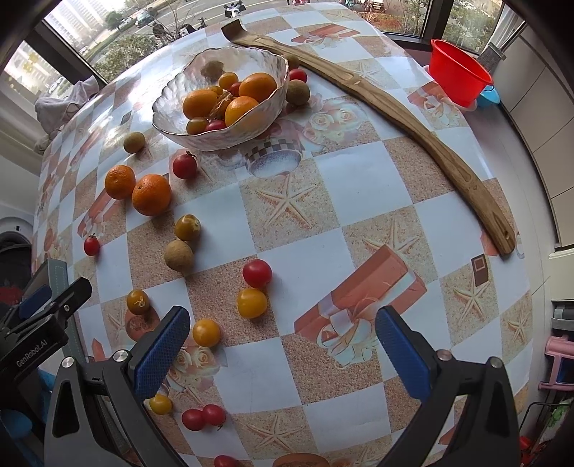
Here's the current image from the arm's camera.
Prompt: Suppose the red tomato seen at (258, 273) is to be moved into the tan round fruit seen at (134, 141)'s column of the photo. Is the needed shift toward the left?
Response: Yes.

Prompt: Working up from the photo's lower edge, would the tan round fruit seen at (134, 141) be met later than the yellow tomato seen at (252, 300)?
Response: Yes.

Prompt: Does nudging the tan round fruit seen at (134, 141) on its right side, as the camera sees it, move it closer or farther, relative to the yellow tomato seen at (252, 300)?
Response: Farther.

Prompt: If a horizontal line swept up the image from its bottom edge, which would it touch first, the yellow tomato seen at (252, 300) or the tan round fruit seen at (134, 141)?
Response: The yellow tomato.

